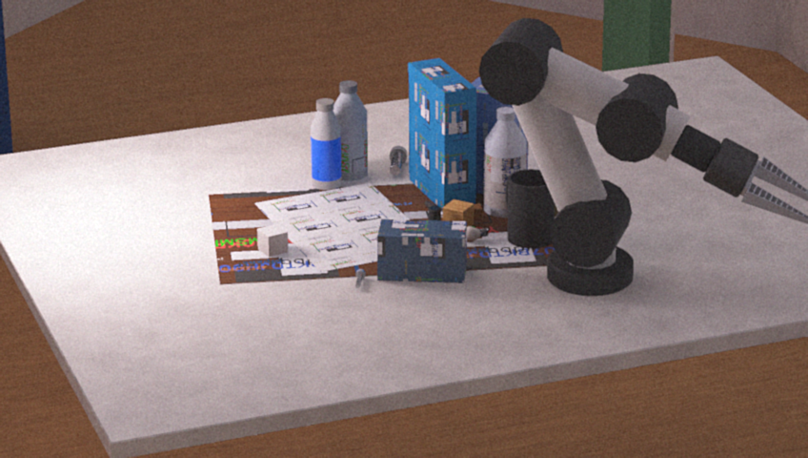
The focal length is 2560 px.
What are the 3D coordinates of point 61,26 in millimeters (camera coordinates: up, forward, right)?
(584, 7377, -988)

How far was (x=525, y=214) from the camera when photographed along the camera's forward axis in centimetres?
410.4

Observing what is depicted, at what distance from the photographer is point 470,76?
698.4 cm

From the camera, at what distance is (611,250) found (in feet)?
12.887

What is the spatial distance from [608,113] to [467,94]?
1.348 ft

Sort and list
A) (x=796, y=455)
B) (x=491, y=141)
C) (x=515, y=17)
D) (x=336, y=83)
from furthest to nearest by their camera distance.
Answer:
(x=515, y=17)
(x=336, y=83)
(x=796, y=455)
(x=491, y=141)

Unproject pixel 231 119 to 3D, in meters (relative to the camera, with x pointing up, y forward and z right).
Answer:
(0.286, 6.704, -0.453)

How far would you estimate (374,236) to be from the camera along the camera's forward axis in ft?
13.693

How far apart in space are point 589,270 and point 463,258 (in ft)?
0.646

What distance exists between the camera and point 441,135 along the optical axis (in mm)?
4215

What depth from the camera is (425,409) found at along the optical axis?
17.169ft

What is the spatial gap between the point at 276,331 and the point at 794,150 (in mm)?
1128

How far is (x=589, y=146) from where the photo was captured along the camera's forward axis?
14.839ft

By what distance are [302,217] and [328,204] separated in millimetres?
66

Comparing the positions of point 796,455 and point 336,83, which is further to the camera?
point 336,83

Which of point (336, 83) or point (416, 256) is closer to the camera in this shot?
point (416, 256)

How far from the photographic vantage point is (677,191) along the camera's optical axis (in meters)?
4.338
